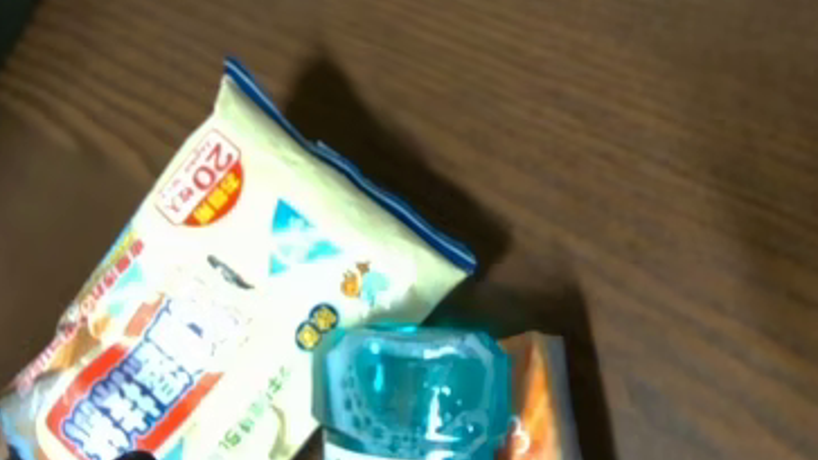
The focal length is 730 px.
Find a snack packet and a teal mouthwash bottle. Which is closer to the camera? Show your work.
Snack packet: at (271, 251), depth ≈ 27.5 cm
Teal mouthwash bottle: at (413, 382), depth ≈ 23.0 cm
Comparison: 23.0 < 27.5
Closer: teal mouthwash bottle
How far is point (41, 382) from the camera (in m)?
0.278
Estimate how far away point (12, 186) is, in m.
0.376
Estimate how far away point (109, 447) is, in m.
0.271
